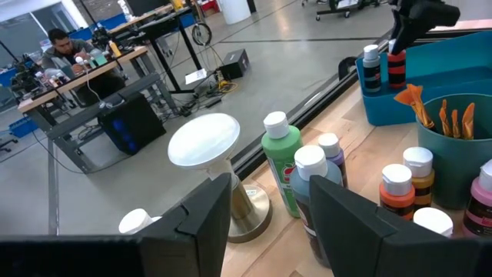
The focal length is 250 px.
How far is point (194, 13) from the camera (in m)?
2.970
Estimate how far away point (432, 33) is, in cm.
64.5
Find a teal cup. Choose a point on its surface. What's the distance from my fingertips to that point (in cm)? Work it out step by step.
Where the fingertips would meet: at (271, 184), depth ≈ 11.0 cm
Teal cup: at (462, 155), depth ≈ 24.4 cm
Ahead = object depth - fingertip depth = 24.4 - 11.0 = 13.4 cm
Right of the fingertips ≈ 20.2 cm
Down from the fingertips ≈ -0.5 cm
Distance = √(ahead² + right² + down²) = √(13.4² + 20.2² + (-0.5)²) = 24.2 cm
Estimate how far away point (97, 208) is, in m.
2.036
